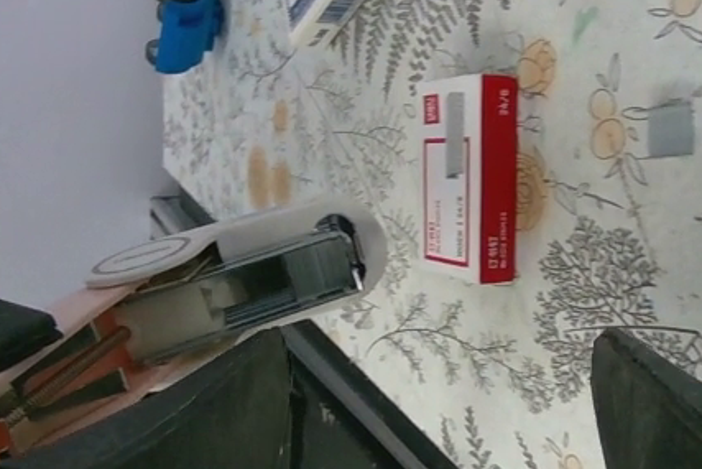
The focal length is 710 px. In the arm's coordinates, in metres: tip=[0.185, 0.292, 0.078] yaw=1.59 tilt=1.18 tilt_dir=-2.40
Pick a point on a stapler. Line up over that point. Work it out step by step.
Stapler: pixel (232, 290)
Going straight down, the gripper lands at: (438, 343)
Gap right in the picture ≈ -0.036 m
Gap up in the picture ≈ 0.010 m
Picture right, in the arm's axes = (cos(yaw), sin(yaw)) = (cos(1.59), sin(1.59)) = (-0.019, 1.000)
Picture up, in the arm's axes = (-sin(yaw), cos(yaw)) = (-1.000, -0.019)
Move = gap right × picture right + gap up × picture up = -0.036 × (-0.019, 1.000) + 0.010 × (-1.000, -0.019) = (-0.009, -0.036) m
Goal = tip + move = (0.185, 0.292) + (-0.009, -0.036) = (0.176, 0.256) m
Distance to move = √((-0.009)² + (-0.036)²) = 0.037 m
Lined up before moving (within 0.02 m)? 0.037 ≥ 0.02, so no
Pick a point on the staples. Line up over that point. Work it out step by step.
Staples: pixel (671, 129)
Going straight down, the gripper lands at: (438, 343)
Gap right in the picture ≈ -0.001 m
Gap up in the picture ≈ 0.046 m
Picture right, in the arm's axes = (cos(yaw), sin(yaw)) = (cos(1.59), sin(1.59)) = (-0.019, 1.000)
Picture up, in the arm's axes = (-sin(yaw), cos(yaw)) = (-1.000, -0.019)
Move = gap right × picture right + gap up × picture up = -0.001 × (-0.019, 1.000) + 0.046 × (-1.000, -0.019) = (-0.046, -0.002) m
Goal = tip + move = (0.185, 0.292) + (-0.046, -0.002) = (0.139, 0.290) m
Distance to move = √((-0.046)² + (-0.002)²) = 0.046 m
Lined up before moving (within 0.02 m)? 0.046 ≥ 0.02, so no
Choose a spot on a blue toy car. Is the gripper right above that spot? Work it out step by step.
Blue toy car: pixel (183, 2)
Going straight down, the gripper lands at: (438, 343)
Gap right in the picture ≈ -0.348 m
Gap up in the picture ≈ 0.146 m
Picture right, in the arm's axes = (cos(yaw), sin(yaw)) = (cos(1.59), sin(1.59)) = (-0.019, 1.000)
Picture up, in the arm's axes = (-sin(yaw), cos(yaw)) = (-1.000, -0.019)
Move = gap right × picture right + gap up × picture up = -0.348 × (-0.019, 1.000) + 0.146 × (-1.000, -0.019) = (-0.139, -0.351) m
Goal = tip + move = (0.185, 0.292) + (-0.139, -0.351) = (0.046, -0.059) m
Distance to move = √((-0.139)² + (-0.351)²) = 0.378 m
Lined up (within 0.02 m)? 0.378 ≥ 0.02, so no
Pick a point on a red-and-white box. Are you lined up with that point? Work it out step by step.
Red-and-white box: pixel (472, 178)
Going straight down, the gripper lands at: (438, 343)
Gap right in the picture ≈ -0.068 m (as if seen from straight overhead; perspective puts the point's pixel right of the landing spot)
Gap up in the picture ≈ 0.034 m
Picture right, in the arm's axes = (cos(yaw), sin(yaw)) = (cos(1.59), sin(1.59)) = (-0.019, 1.000)
Picture up, in the arm's axes = (-sin(yaw), cos(yaw)) = (-1.000, -0.019)
Move = gap right × picture right + gap up × picture up = -0.068 × (-0.019, 1.000) + 0.034 × (-1.000, -0.019) = (-0.033, -0.069) m
Goal = tip + move = (0.185, 0.292) + (-0.033, -0.069) = (0.152, 0.223) m
Distance to move = √((-0.033)² + (-0.069)²) = 0.076 m
Lined up (within 0.02 m)? 0.076 ≥ 0.02, so no
